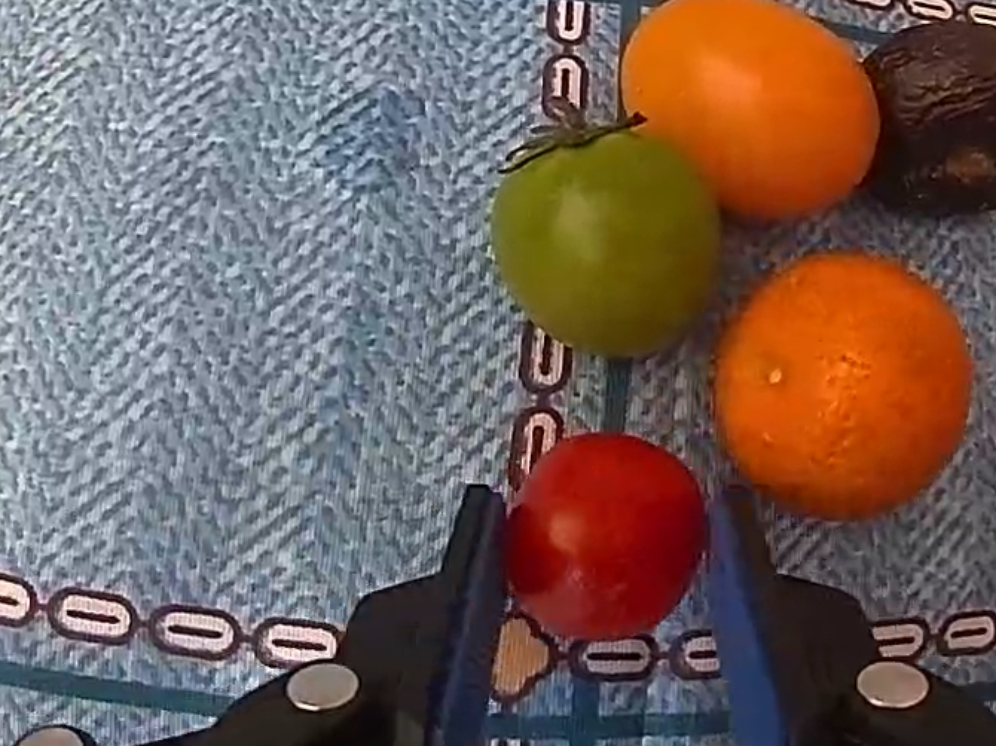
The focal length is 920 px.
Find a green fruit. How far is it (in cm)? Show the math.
Position in the image: (605, 222)
Opposite edges: (492, 239), (718, 239)
Size in the image = 718 - 492 = 226 px
Real size ≈ 3.2 cm
Distance from the camera = focal length · real size / size in the image = 920 · 3.2 / 226 = 13.0 cm
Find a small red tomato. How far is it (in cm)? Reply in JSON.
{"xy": [605, 537], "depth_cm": 11.5}
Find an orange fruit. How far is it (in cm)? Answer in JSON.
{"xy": [845, 369], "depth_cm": 11.8}
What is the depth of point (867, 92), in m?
0.139
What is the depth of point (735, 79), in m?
0.133
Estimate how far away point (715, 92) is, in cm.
13.4
